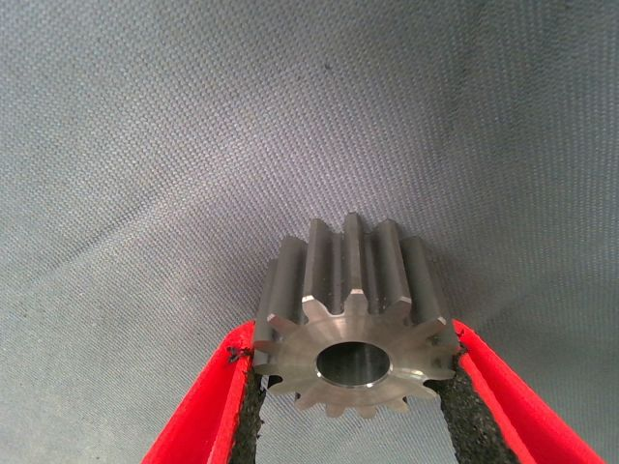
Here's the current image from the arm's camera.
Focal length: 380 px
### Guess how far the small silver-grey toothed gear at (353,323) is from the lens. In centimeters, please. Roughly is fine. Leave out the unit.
7

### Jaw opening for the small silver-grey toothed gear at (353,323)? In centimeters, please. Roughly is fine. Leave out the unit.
4

